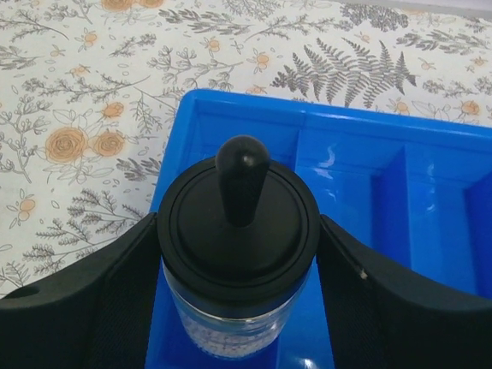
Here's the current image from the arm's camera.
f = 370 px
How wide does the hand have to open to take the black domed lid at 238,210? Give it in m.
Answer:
0.059
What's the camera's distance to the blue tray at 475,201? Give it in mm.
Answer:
315
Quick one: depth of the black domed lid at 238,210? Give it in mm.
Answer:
121
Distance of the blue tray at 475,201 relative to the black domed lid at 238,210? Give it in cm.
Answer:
27.9
